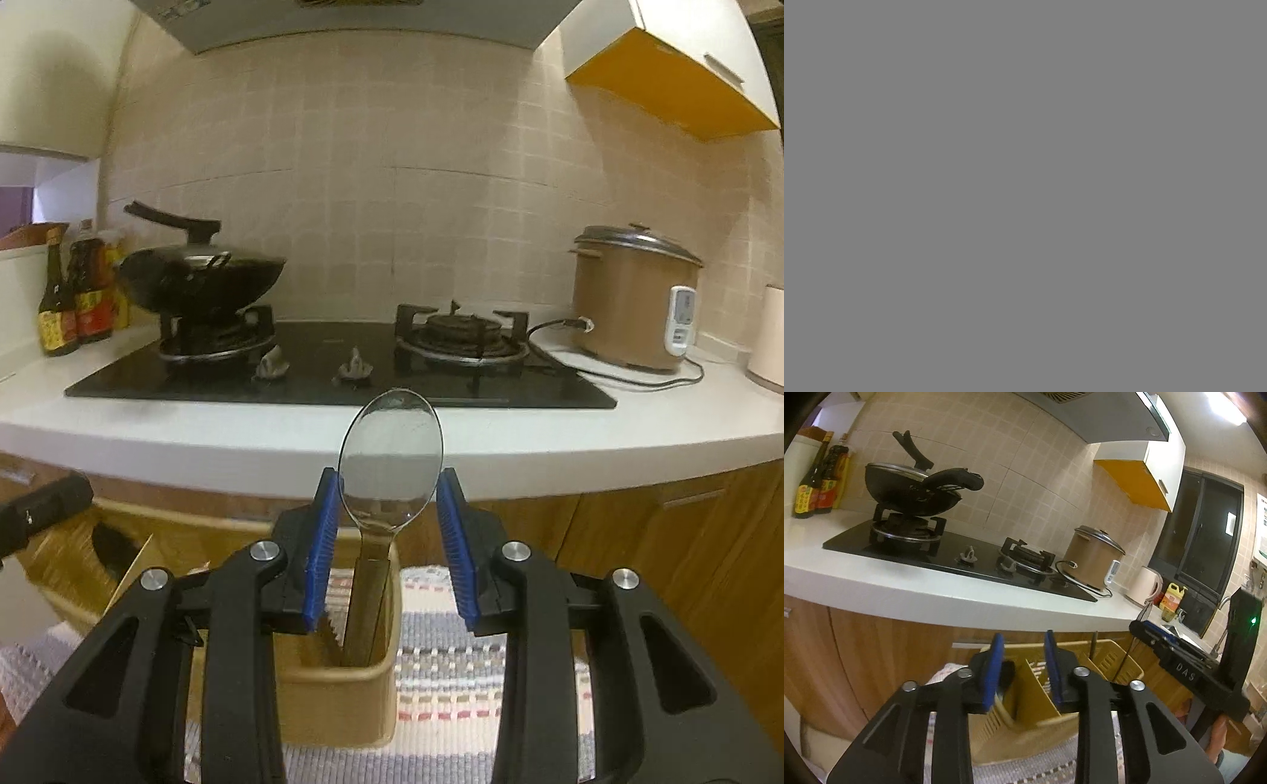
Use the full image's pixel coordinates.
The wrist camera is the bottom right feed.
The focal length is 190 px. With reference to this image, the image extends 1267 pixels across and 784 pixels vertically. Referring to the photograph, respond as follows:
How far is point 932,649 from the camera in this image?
0.912 ft

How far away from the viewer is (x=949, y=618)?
0.255 metres

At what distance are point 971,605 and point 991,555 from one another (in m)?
0.302

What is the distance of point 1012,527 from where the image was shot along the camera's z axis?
0.862 m

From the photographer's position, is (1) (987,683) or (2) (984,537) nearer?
(1) (987,683)

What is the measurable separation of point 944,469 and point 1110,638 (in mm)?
914

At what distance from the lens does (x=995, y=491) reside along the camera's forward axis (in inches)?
29.01

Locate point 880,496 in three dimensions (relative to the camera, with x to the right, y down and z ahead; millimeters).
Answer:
(-337, -223, 289)

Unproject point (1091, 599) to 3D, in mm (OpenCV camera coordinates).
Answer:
(205, 23, 557)

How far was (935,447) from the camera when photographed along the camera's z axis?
0.515 meters

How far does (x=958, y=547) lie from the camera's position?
19.19 inches

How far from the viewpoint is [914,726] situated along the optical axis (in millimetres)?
48

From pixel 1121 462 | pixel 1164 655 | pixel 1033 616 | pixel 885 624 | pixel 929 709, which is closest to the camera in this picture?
pixel 929 709

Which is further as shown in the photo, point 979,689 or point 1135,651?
point 1135,651

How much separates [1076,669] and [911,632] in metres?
0.260

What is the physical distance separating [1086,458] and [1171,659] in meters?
1.115

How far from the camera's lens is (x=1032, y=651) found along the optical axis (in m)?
0.165

